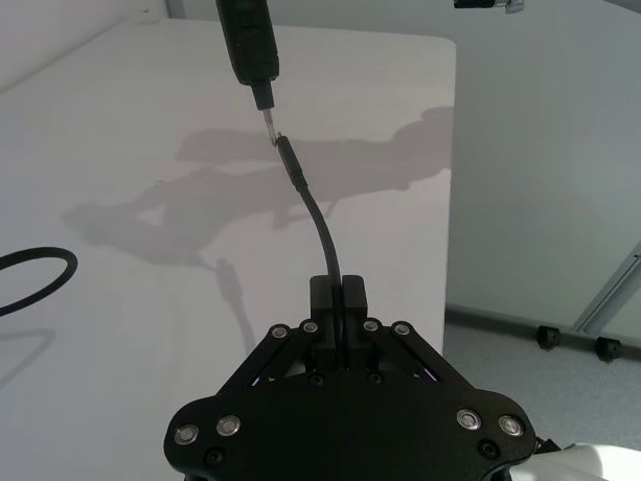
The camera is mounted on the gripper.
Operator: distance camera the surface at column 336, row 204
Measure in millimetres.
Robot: around 365 mm
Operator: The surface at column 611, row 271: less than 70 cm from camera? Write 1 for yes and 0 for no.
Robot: 0
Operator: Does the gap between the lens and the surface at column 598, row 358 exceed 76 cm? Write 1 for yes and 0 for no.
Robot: 1
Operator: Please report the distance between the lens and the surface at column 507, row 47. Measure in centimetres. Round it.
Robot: around 69 cm
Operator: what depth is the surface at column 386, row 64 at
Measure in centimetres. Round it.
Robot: around 59 cm
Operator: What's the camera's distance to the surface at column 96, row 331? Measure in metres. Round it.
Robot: around 0.28 m
